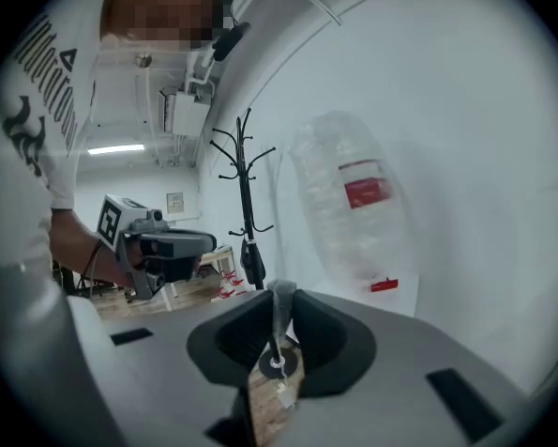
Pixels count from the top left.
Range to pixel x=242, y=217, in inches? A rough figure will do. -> The depth is 54 inches.
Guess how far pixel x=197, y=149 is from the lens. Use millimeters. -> About 2893 millimeters.
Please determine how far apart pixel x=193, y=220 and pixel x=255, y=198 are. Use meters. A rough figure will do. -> The distance is about 3.20 meters.
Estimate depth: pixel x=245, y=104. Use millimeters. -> The depth is 1111 millimeters.
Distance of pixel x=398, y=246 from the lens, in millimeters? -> I'd say 283 millimeters.
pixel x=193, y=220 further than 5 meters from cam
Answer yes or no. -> No
